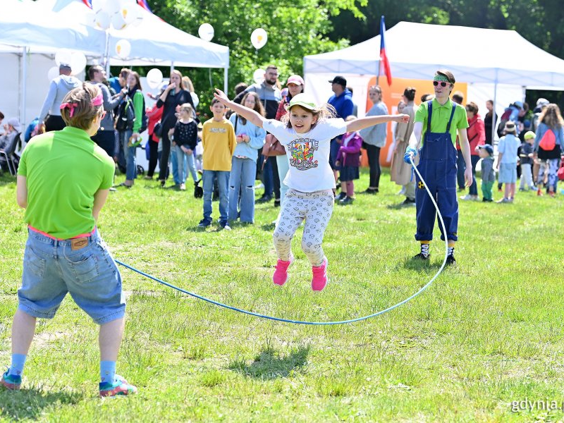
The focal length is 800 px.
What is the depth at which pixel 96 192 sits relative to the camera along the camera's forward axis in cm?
418

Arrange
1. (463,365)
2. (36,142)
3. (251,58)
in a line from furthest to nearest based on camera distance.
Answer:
(251,58) → (463,365) → (36,142)

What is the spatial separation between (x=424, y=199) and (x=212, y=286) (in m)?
2.67

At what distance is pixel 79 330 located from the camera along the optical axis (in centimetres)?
547

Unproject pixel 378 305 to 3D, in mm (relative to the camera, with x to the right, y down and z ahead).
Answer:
(777, 755, 6385)

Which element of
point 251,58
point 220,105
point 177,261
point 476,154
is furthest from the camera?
point 251,58

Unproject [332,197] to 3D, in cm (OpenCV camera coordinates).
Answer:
(38, -10, 600)

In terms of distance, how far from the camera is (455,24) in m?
41.3

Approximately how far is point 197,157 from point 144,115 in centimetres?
164

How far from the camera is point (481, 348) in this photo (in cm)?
540

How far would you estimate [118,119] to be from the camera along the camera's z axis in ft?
44.6

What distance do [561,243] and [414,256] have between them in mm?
2633

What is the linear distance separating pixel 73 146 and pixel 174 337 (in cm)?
182

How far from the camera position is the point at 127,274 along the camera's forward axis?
7336 mm

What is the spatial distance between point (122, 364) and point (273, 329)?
4.31 feet

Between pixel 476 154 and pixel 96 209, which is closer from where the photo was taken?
pixel 96 209

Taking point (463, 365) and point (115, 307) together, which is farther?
point (463, 365)

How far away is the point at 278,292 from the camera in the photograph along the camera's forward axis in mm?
6727

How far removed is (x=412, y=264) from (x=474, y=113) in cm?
651

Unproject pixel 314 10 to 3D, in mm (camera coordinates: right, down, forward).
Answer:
(1147, -7020, 27854)

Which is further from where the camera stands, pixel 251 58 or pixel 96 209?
pixel 251 58

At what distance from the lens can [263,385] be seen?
4.56 m

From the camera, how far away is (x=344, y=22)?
39338mm
